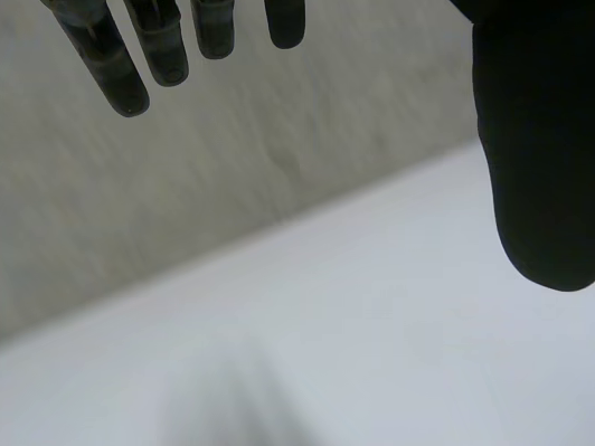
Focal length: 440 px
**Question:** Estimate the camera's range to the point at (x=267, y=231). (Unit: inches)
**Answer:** About 26.9 in from the camera.

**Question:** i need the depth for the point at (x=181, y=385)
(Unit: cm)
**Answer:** Close to 39.2 cm.

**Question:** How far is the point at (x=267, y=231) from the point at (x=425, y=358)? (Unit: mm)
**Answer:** Roughly 383 mm.

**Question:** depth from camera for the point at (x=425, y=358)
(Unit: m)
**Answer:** Maybe 0.342 m.

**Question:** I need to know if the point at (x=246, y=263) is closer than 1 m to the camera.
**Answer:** yes

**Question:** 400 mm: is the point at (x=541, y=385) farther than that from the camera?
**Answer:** no

